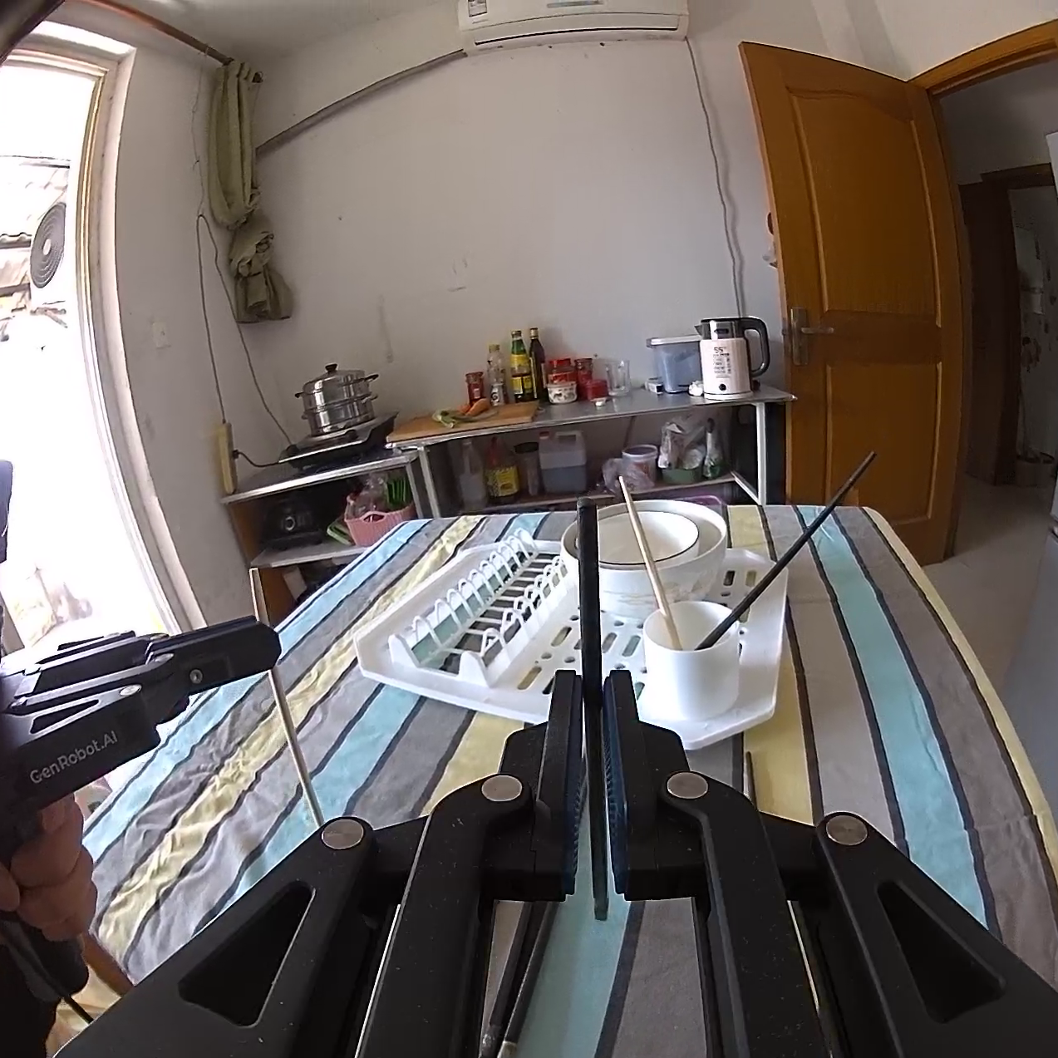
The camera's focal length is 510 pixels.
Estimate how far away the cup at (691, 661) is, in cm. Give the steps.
Physical size ≈ 6.4 cm
Edges: (645, 661), (738, 661)
Apparent size = 738 − 645 = 93 px
Depth = focal length × physical size ÷ apparent size = 510 × 6.4 ÷ 93 = 35.1 cm
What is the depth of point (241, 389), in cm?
147.4
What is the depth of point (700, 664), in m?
0.324
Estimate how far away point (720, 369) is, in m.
1.359
